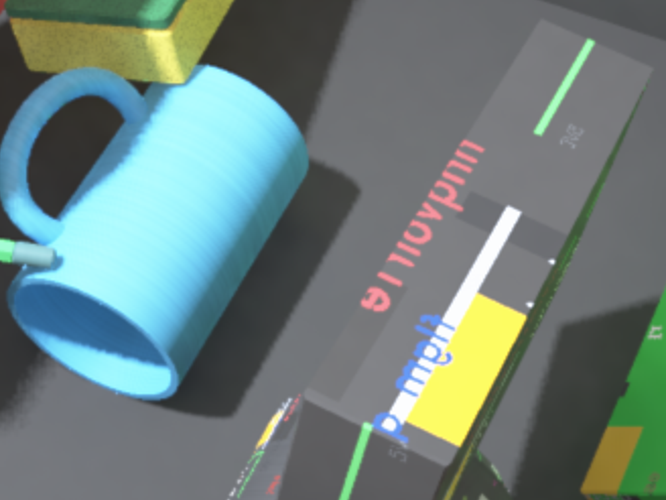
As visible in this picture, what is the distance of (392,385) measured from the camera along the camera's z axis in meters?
0.351

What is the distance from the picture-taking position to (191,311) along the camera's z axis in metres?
0.538

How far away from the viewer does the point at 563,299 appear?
1.948ft

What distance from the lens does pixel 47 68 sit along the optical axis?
58.5cm

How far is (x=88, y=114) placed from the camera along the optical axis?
25.74 inches

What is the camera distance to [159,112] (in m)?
0.566
